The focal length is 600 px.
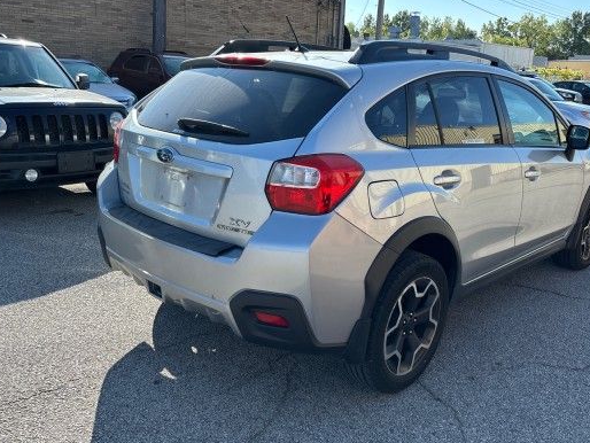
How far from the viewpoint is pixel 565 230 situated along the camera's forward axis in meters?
4.57

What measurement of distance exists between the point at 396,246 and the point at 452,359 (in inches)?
42.2

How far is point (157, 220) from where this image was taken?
3093 mm

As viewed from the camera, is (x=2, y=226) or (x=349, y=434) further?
(x=2, y=226)

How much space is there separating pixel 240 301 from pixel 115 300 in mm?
1777

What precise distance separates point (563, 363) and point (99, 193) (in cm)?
289

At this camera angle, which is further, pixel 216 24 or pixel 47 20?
pixel 216 24

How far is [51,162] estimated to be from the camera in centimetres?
568

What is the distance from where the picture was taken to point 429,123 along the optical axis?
313cm

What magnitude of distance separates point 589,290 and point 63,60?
33.3ft

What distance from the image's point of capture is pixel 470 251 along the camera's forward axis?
3402 mm

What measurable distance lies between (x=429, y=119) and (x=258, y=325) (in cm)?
142

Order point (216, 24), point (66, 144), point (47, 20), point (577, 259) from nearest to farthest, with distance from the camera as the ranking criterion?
1. point (577, 259)
2. point (66, 144)
3. point (47, 20)
4. point (216, 24)

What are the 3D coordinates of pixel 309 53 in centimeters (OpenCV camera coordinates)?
(8, -95, 334)

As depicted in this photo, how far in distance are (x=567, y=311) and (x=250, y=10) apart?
18.5 meters

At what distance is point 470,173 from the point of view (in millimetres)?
3272

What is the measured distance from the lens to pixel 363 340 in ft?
9.02

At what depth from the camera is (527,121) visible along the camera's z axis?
13.1 ft

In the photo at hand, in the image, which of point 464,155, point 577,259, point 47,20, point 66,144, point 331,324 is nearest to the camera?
point 331,324

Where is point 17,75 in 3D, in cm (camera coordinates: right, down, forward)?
(-309, -164, 672)

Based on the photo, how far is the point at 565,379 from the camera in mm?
3285

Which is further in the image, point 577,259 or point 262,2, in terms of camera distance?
point 262,2

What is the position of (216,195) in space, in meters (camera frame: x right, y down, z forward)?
(-0.36, -0.12, 2.76)
